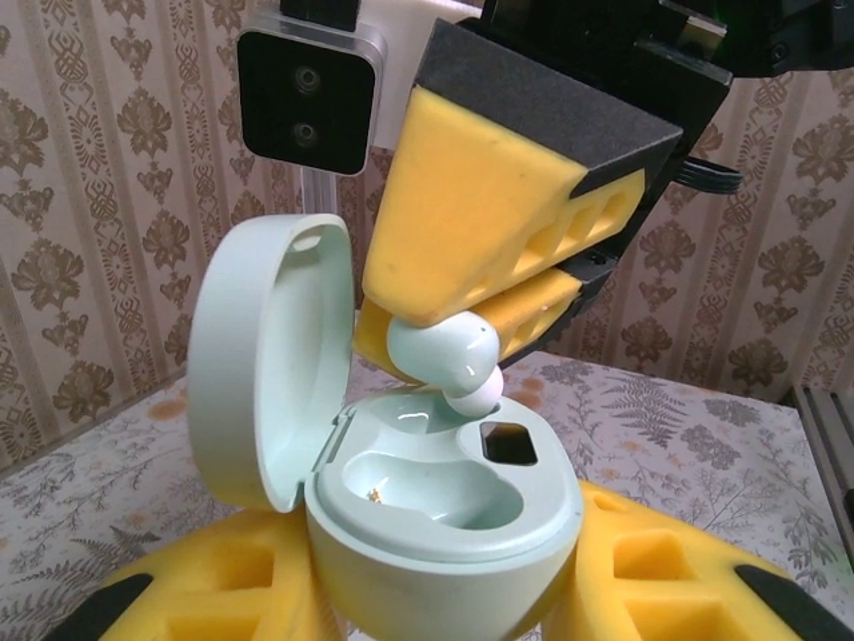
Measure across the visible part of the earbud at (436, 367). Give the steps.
Actual size ≈ 1.8 cm
Edge pixels: (399, 370), (498, 363)
Apparent size = sqrt((498 - 399)^2 + (370 - 363)^2) = 99 px
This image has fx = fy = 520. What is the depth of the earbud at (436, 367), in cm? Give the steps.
Distance from the camera = focal length * actual size / apparent size = 520 * 1.8 / 99 = 9.5 cm
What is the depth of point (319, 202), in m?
0.860
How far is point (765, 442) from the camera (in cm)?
56.3
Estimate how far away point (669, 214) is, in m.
0.659
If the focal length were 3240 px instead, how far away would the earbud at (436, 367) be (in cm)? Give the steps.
Distance from the camera = focal length * actual size / apparent size = 3240 * 1.8 / 99 = 58.9 cm
